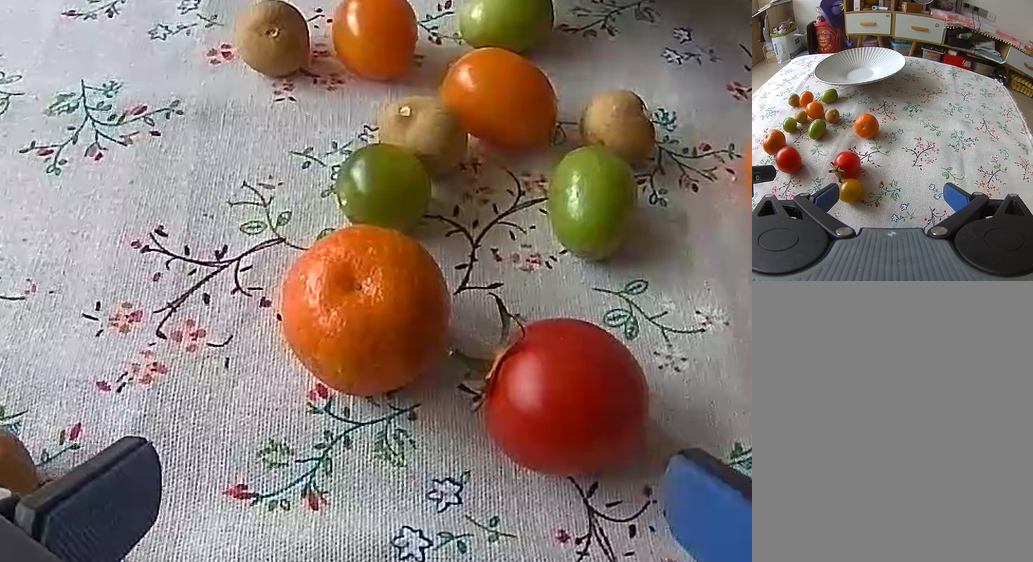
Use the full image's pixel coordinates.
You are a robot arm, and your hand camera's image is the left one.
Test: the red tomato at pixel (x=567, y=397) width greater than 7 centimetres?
No.
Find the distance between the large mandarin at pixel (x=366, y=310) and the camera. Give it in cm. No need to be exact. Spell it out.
Eighteen centimetres.
